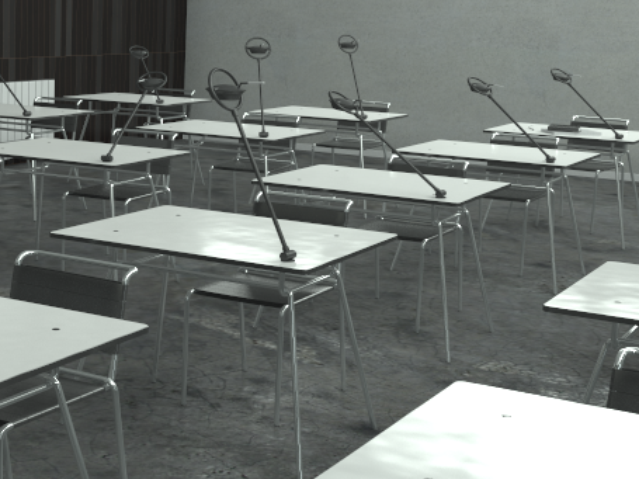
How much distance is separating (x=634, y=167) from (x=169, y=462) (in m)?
7.63

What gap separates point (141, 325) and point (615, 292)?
132cm

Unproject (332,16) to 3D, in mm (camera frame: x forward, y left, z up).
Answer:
(11587, -117, 2081)

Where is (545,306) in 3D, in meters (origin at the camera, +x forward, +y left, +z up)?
(3.21, -0.56, -0.17)

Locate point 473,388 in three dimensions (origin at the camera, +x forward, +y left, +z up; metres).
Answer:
(2.50, -0.30, -0.29)

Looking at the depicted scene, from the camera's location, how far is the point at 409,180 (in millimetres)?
5383

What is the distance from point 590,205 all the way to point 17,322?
6.98 m

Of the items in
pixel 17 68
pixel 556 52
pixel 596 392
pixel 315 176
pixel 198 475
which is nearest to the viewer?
pixel 198 475

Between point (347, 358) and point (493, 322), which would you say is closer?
point (347, 358)

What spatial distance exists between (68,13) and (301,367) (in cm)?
649

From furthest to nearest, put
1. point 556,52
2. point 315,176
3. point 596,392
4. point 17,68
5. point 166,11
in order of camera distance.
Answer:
point 166,11, point 556,52, point 17,68, point 315,176, point 596,392

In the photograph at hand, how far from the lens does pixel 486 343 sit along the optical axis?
5.34m

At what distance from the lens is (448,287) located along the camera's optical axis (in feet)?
20.9

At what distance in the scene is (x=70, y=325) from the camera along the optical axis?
2.79m

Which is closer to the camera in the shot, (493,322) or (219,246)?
(219,246)

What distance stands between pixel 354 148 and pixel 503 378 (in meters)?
4.17

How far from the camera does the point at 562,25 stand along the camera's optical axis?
35.1ft

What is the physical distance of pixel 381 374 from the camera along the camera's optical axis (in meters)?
4.82

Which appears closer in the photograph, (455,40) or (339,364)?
(339,364)

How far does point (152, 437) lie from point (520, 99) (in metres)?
7.56

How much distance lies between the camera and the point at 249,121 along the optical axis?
7.77 m

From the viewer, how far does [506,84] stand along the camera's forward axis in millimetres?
10996

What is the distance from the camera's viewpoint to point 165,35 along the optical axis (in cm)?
1193
